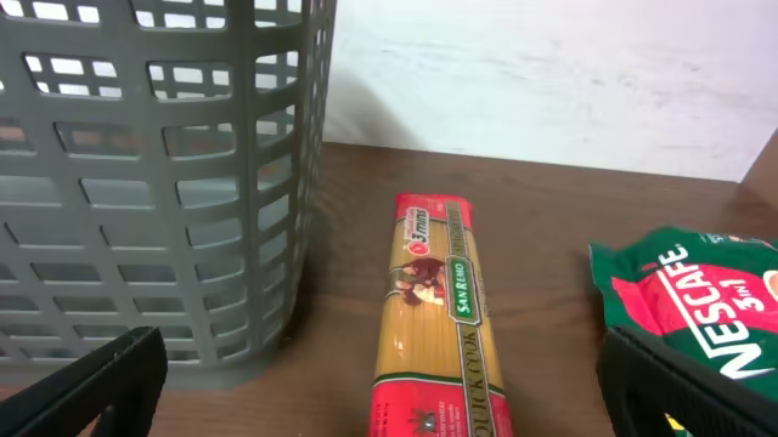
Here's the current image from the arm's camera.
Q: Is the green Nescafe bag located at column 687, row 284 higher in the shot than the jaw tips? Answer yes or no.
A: Yes
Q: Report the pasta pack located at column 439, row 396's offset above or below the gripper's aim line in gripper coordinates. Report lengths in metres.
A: down 0.128
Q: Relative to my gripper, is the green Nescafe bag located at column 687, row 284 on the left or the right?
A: right
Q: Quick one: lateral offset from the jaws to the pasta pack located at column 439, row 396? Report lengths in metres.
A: right 0.032
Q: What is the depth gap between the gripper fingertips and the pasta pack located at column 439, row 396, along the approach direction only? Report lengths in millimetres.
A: 101
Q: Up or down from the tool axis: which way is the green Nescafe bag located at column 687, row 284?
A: down
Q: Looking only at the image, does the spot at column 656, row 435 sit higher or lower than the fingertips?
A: Lower
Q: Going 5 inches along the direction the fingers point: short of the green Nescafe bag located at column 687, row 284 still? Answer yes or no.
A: Yes
